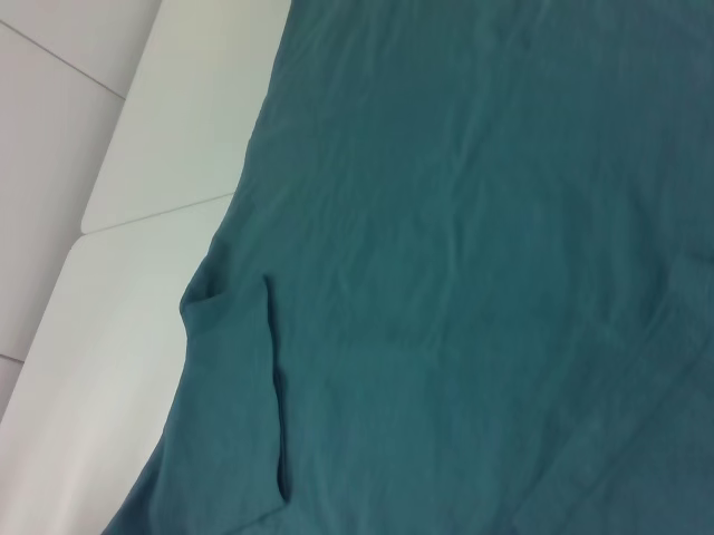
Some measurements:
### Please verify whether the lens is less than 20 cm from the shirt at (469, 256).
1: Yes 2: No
2

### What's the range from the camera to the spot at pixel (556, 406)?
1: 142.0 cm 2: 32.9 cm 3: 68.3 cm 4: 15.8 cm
2

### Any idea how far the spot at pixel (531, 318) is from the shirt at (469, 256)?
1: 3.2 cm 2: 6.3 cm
2

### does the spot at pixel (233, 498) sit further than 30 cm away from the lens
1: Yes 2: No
1

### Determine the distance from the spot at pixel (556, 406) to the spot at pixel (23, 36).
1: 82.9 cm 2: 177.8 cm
1

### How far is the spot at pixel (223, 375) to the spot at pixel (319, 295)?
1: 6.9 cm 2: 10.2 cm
2

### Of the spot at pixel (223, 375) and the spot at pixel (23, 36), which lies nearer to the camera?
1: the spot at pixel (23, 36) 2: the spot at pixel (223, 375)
2

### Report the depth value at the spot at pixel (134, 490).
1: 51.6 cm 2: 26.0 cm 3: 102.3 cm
1

